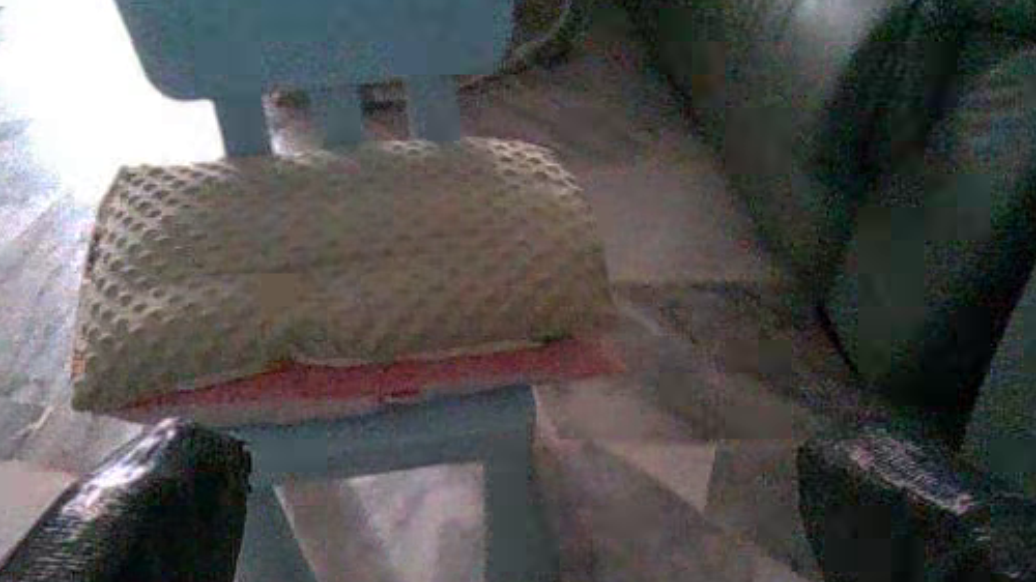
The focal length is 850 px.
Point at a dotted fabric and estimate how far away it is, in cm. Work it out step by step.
Position in the image: (403, 249)
Endpoints: (81, 294), (589, 215)
Size in the image = √((589 - 81)² + (294 - 215)²) = 514 px
Physical size ≈ 41.6 cm
Depth = focal length · physical size / size in the image = 850 · 41.6 / 514 = 68.8 cm
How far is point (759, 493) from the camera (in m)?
0.989
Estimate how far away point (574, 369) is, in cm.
67.1
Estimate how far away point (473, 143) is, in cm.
78.5
